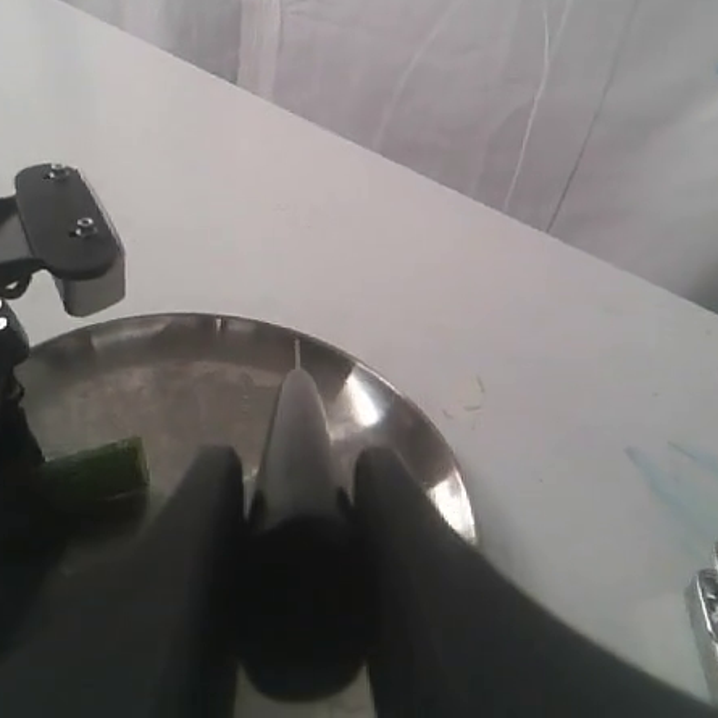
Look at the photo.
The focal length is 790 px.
<question>The vegetable or the plate: which one is farther away from the camera? Tell me briefly.</question>
<answer>Depth comparison of the vegetable and the plate: the farther is the plate.</answer>
<question>How long is it, the vegetable? Tell me briefly.</question>
<answer>At full length, the vegetable measures close to 44mm.</answer>
